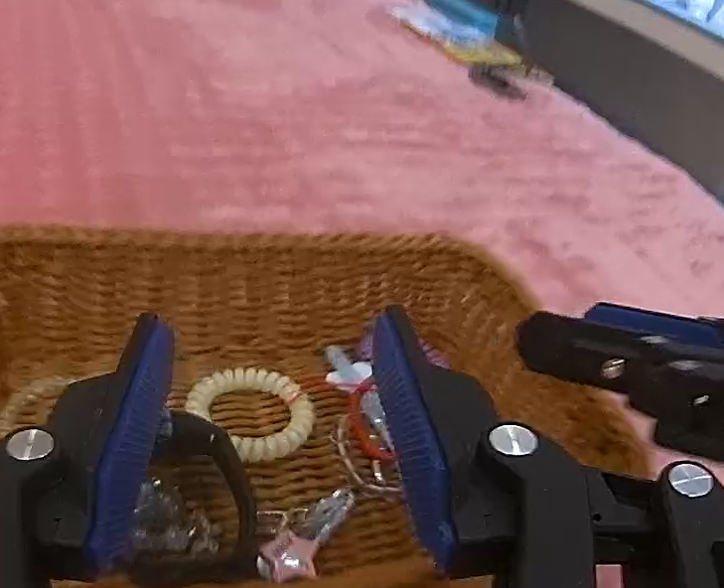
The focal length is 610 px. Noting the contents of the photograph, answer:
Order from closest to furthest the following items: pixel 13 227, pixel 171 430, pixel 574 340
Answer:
pixel 574 340
pixel 171 430
pixel 13 227

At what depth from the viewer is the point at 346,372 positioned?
284 mm

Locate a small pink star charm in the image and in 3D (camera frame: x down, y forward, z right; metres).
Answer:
[291,557], at (0.101, 0.215, -0.023)

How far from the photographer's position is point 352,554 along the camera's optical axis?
236 millimetres

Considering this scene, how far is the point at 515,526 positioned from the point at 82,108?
1.667 feet

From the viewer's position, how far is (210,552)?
0.21 m

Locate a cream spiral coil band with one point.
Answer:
(250, 404)

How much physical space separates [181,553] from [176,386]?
93 mm

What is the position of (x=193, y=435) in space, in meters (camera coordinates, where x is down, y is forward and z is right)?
(0.052, 0.208, -0.058)

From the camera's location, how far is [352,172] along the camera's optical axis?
20.02 inches

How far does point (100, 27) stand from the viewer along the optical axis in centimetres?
63.8

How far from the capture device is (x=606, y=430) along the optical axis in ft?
0.85

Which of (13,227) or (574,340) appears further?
(13,227)

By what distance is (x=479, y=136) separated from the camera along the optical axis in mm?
661

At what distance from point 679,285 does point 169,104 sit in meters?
0.50

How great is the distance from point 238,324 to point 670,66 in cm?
176.5

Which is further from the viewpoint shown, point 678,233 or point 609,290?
point 678,233

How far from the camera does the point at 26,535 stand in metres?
0.07

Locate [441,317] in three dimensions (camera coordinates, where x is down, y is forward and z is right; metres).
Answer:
(0.014, 0.348, 0.045)
